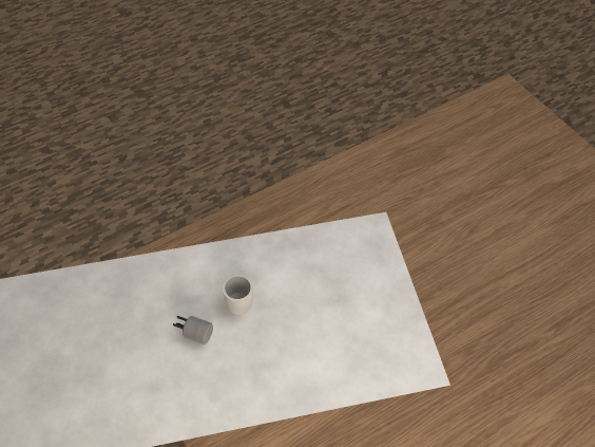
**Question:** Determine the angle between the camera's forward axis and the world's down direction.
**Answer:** 35°.

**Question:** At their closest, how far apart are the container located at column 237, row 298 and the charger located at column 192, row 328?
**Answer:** 3.4 centimetres.

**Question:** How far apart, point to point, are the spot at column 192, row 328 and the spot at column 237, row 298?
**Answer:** 8.6 centimetres.

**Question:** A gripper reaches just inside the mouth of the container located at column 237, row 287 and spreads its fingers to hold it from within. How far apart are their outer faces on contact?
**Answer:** 3.6 centimetres.

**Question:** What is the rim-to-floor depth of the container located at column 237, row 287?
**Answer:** 4.3 centimetres.

